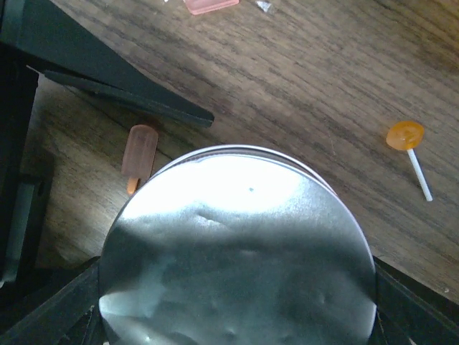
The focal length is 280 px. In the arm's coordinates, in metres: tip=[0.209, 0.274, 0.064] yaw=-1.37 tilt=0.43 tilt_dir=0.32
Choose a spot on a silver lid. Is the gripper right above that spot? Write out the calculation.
Silver lid: pixel (237, 248)
Where the gripper would land: (232, 273)
Offset right in the image ≈ 0.003 m
Offset up in the image ≈ 0.013 m
Image right, in the arm's axes = (cos(yaw), sin(yaw)) = (cos(-1.37), sin(-1.37)) = (0.199, -0.980)
Image up, in the arm's axes = (-sin(yaw), cos(yaw)) = (0.980, 0.199)
Move = offset right × image right + offset up × image up = 0.003 × (0.199, -0.980) + 0.013 × (0.980, 0.199) = (0.013, 0.000) m
New position = tip + move = (0.209, 0.274) + (0.013, 0.000) = (0.222, 0.274) m
Distance to move = √(0.013² + 0.000²) = 0.013 m
Lined up (within 0.02 m)? 0.013 < 0.02, so yes
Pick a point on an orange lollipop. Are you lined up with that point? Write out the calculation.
Orange lollipop: pixel (405, 136)
Where the gripper would land: (232, 273)
Offset right in the image ≈ 0.082 m
Offset up in the image ≈ 0.051 m
Image right, in the arm's axes = (cos(yaw), sin(yaw)) = (cos(-1.37), sin(-1.37)) = (0.199, -0.980)
Image up, in the arm's axes = (-sin(yaw), cos(yaw)) = (0.980, 0.199)
Move = offset right × image right + offset up × image up = 0.082 × (0.199, -0.980) + 0.051 × (0.980, 0.199) = (0.066, -0.070) m
New position = tip + move = (0.209, 0.274) + (0.066, -0.070) = (0.275, 0.204) m
Distance to move = √(0.066² + (-0.070)²) = 0.096 m
Lined up (within 0.02 m)? 0.096 ≥ 0.02, so no
